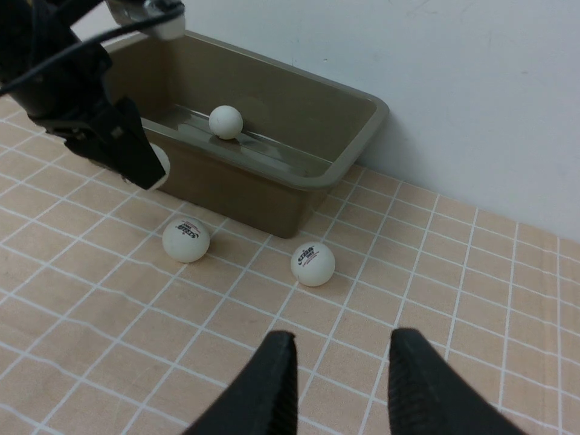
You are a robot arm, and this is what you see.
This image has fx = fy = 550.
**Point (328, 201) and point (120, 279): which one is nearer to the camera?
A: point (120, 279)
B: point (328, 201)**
A

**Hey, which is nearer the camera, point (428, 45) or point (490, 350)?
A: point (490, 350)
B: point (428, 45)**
A

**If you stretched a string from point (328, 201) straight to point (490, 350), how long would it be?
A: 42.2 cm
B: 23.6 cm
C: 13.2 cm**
B

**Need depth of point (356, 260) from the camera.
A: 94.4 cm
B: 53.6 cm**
B

